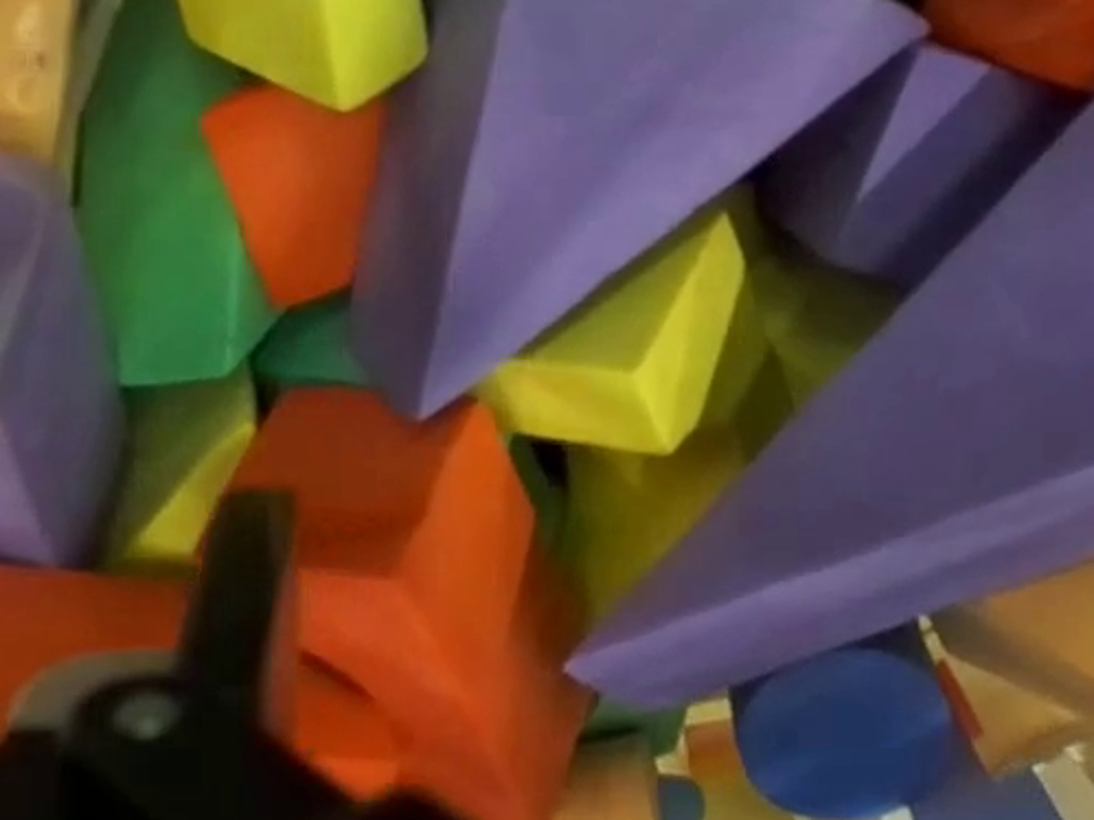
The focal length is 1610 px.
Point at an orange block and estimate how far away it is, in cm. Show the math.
Position in the image: (297, 152)
Edge pixels: (225, 189), (367, 209)
Size in the image = √((367 − 225)² + (209 − 189)²) = 143 px
Actual size ≈ 2.3 cm
Depth = focal length × actual size ÷ size in the image = 1610 × 2.3 ÷ 143 = 25.9 cm
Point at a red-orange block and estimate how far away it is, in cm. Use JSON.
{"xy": [432, 612], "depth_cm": 23.9}
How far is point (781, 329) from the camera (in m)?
0.273
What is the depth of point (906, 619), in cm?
25.9
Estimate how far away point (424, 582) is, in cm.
23.6
